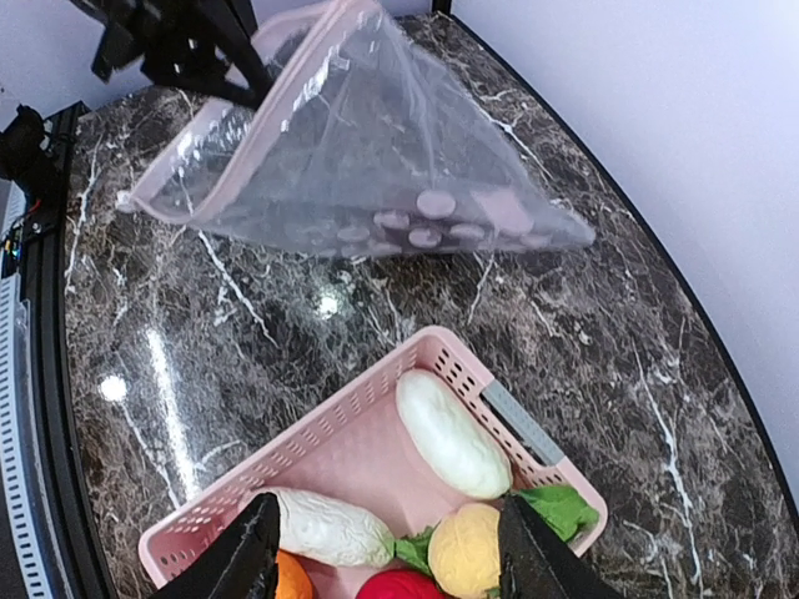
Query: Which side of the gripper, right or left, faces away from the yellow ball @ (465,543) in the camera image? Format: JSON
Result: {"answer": "left"}
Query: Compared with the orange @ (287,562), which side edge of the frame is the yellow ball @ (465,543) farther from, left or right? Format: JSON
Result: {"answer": "left"}
